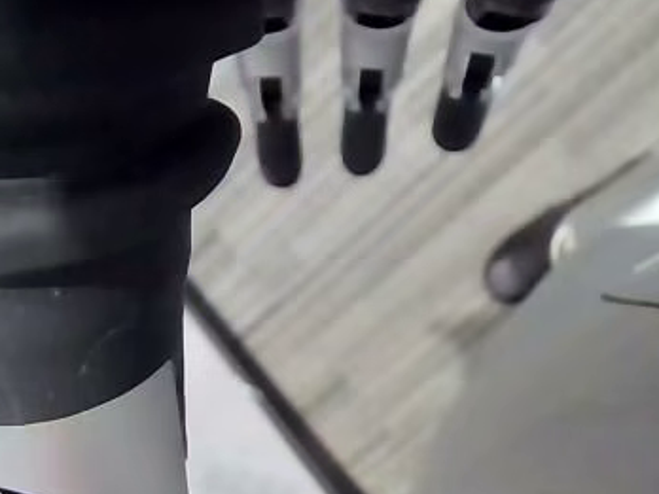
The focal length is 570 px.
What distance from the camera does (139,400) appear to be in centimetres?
6.9

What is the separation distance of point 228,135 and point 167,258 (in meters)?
0.016

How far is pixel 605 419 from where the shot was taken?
0.446 ft

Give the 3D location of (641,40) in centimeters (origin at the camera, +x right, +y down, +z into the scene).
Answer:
(28.7, -19.0, 52.3)

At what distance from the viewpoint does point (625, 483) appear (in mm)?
114

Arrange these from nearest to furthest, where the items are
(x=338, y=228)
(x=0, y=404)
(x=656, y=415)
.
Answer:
(x=0, y=404) → (x=656, y=415) → (x=338, y=228)

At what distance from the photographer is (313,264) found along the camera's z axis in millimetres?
632

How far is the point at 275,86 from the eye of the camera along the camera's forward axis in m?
0.167

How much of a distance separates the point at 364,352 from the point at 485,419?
48.6cm

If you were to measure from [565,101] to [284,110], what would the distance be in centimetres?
44.7

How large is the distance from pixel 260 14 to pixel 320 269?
567 millimetres

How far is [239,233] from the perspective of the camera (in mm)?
665

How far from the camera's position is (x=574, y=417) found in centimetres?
11.6

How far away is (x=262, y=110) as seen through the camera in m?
0.177

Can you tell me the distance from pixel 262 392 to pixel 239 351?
0.055m

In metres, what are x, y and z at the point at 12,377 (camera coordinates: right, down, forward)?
(-0.033, 0.014, 0.060)

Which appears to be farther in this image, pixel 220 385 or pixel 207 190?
pixel 220 385

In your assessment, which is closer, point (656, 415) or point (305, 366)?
point (656, 415)

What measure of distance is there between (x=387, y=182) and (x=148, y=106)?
56.1 cm

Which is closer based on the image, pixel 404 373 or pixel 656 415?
pixel 656 415

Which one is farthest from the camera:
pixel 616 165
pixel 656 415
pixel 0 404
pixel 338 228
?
pixel 338 228

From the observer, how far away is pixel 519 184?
0.558 metres

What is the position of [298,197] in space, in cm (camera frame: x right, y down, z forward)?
(-3.5, -5.5, 64.2)
